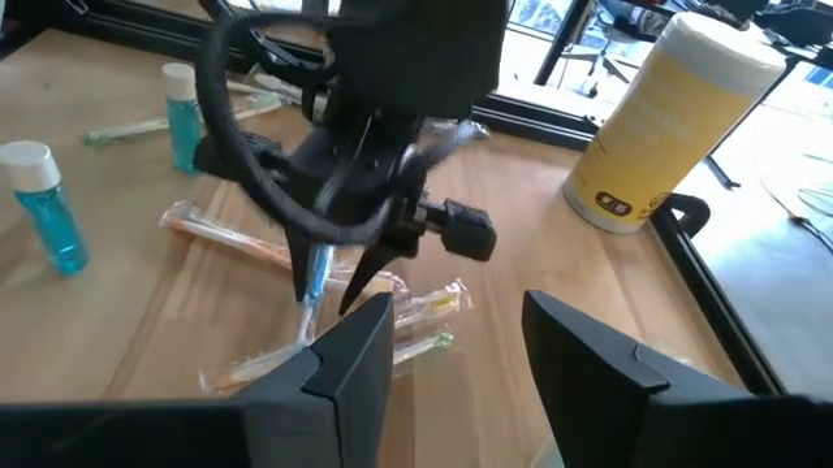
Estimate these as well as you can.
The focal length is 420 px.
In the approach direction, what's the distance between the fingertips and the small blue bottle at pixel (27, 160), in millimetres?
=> 131 mm.
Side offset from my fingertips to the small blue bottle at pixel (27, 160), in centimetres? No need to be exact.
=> 23 cm to the left.
